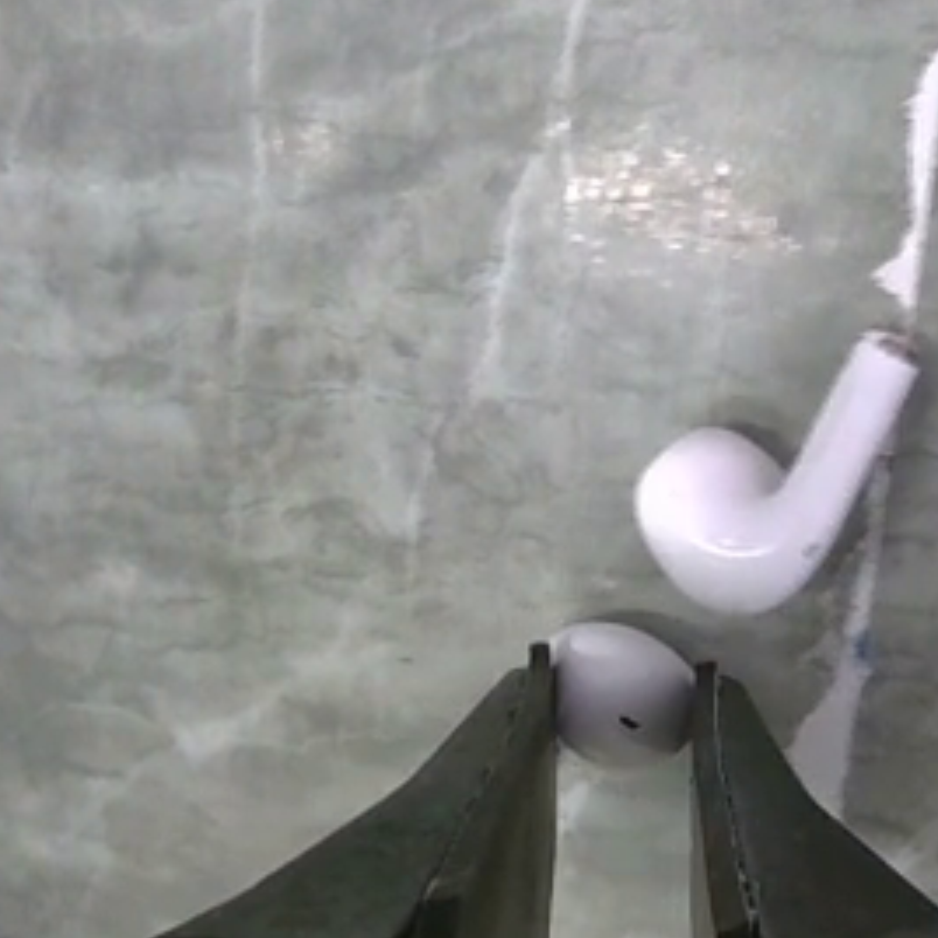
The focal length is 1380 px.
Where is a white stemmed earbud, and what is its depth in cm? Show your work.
Location: (736, 530)
Edges: (659, 559), (890, 433)
Apparent size = sqrt((890 - 659)^2 + (559 - 433)^2) = 263 px
True size ≈ 2.5 cm
Distance from the camera = focal length * true size / apparent size = 1380 * 2.5 / 263 = 13.1 cm
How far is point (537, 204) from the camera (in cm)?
13.4
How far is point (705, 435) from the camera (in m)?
0.135
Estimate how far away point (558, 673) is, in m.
0.154
